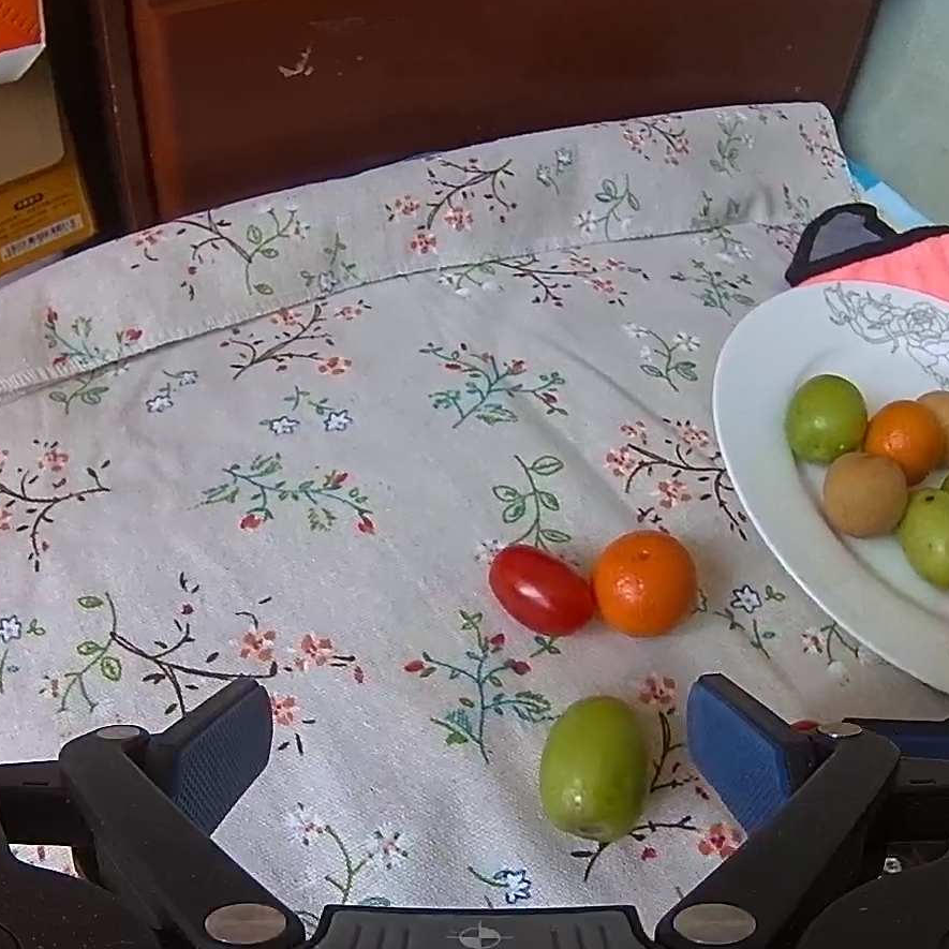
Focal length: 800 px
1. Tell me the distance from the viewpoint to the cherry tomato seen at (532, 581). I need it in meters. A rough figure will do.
0.21 meters
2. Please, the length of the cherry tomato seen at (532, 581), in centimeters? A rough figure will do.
3 centimeters
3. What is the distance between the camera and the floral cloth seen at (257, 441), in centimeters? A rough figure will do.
26 centimeters
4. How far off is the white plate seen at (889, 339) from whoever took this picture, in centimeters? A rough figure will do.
31 centimeters
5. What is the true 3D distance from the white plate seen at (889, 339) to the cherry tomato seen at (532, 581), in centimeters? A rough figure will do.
21 centimeters
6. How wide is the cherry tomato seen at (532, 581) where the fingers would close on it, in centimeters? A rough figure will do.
2 centimeters
